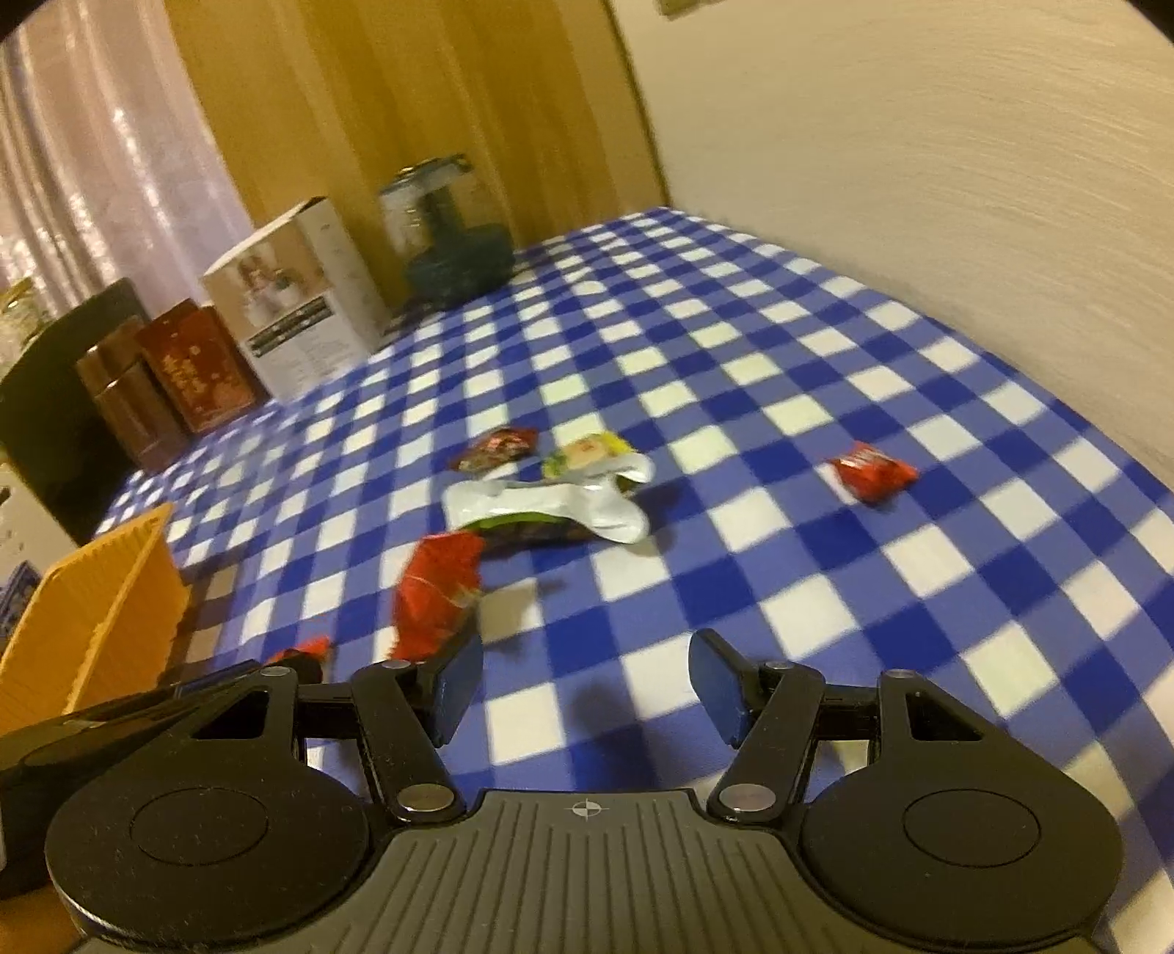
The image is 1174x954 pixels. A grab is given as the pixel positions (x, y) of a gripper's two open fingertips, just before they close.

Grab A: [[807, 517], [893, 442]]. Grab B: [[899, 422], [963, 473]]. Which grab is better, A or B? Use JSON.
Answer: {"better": "A", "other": "misses"}

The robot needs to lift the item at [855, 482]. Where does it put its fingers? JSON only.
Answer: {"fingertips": [[846, 445], [904, 520]]}

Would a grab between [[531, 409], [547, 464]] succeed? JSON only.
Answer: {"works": false, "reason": "slips"}

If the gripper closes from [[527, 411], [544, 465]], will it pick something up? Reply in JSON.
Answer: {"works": false, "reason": "slips"}

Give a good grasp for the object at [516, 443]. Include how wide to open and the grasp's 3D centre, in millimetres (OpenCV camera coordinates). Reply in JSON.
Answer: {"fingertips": [[489, 428], [504, 483]], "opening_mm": 64, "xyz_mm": [-52, -32, 321]}

